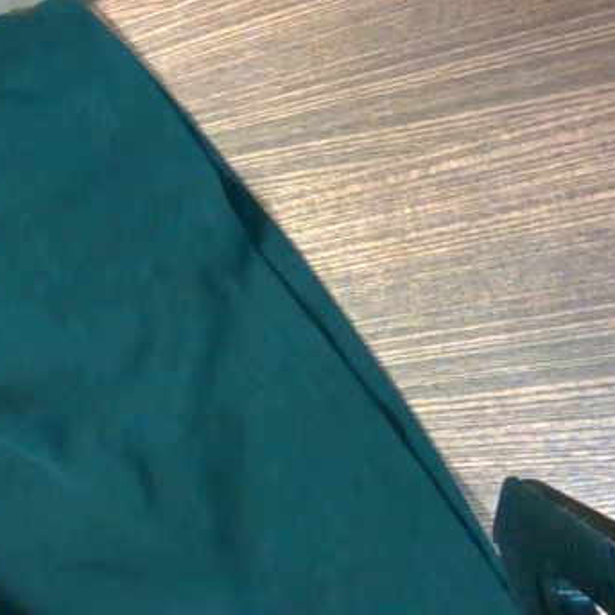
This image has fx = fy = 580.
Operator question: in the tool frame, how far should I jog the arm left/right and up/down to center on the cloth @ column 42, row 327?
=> 101 mm left, 75 mm down
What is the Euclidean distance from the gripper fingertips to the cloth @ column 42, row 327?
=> roughly 237 mm
